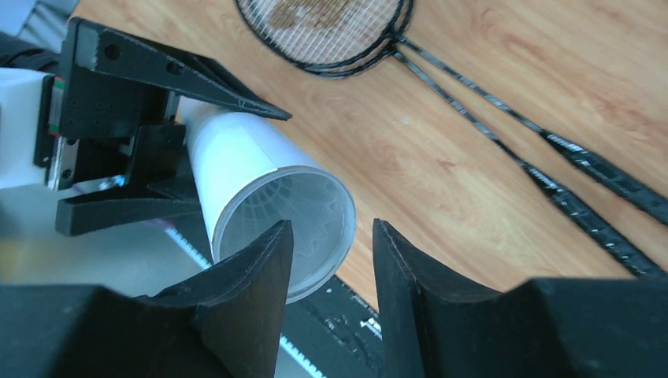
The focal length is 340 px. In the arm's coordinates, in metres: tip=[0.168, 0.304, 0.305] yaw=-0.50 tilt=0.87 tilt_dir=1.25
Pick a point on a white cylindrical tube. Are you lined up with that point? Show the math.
White cylindrical tube: pixel (263, 183)
Going straight down, the gripper lands at: (326, 222)
Offset right in the image ≈ -0.016 m
Offset up in the image ≈ 0.020 m
Image right, in the arm's axes = (cos(yaw), sin(yaw)) = (cos(-0.50), sin(-0.50)) = (0.878, -0.479)
Image up, in the arm's axes = (-sin(yaw), cos(yaw)) = (0.479, 0.878)
Move = offset right * image right + offset up * image up = -0.016 * (0.878, -0.479) + 0.020 * (0.479, 0.878) = (-0.004, 0.025) m
Target = tip + move = (0.168, 0.304) + (-0.004, 0.025) = (0.164, 0.329) m
Distance to move = sqrt((-0.004)^2 + 0.025^2) = 0.025 m
Lined up (within 0.02 m)? 0.025 >= 0.02, so no
